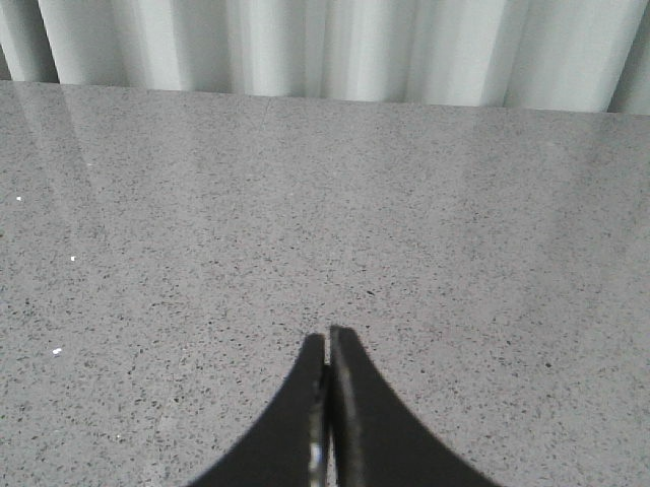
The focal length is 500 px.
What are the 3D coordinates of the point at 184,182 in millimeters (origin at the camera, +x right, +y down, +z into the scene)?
(-132, -48, 483)

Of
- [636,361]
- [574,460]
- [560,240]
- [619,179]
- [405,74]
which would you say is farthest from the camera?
[405,74]

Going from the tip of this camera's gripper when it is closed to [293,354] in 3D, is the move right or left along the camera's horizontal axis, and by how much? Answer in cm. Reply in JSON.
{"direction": "left", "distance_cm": 2.2}

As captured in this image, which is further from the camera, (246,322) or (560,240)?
(560,240)

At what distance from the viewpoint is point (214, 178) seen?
492mm

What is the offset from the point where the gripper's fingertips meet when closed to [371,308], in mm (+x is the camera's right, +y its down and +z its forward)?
(33, 24, 244)

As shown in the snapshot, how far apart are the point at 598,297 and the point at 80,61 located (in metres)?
0.642

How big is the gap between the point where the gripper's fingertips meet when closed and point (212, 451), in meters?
0.188

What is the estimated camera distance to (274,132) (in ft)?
1.886

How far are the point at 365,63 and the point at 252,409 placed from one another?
47.6 cm

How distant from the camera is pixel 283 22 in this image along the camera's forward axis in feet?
1.995

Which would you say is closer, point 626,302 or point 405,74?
point 626,302

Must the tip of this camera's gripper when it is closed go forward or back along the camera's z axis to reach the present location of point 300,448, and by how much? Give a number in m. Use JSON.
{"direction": "back", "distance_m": 0.047}

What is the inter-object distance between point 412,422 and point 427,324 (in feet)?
0.929

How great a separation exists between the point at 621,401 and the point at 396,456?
0.305 metres

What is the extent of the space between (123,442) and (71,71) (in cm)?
54.3

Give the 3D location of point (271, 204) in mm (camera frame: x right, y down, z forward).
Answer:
(-46, -25, 459)

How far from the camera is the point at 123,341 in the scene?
328 millimetres

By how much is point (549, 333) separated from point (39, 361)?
336 millimetres

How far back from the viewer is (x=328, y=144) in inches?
21.97

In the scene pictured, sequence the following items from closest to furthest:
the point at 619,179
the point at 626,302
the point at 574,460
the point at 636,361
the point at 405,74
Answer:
the point at 574,460, the point at 636,361, the point at 626,302, the point at 619,179, the point at 405,74

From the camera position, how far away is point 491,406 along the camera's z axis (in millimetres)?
301

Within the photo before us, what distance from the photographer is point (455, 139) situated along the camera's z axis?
581 millimetres

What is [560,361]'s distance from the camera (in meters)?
0.329

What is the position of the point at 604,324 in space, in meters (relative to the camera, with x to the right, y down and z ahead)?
(0.201, 0.066, 0.359)

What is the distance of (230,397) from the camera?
0.978 ft
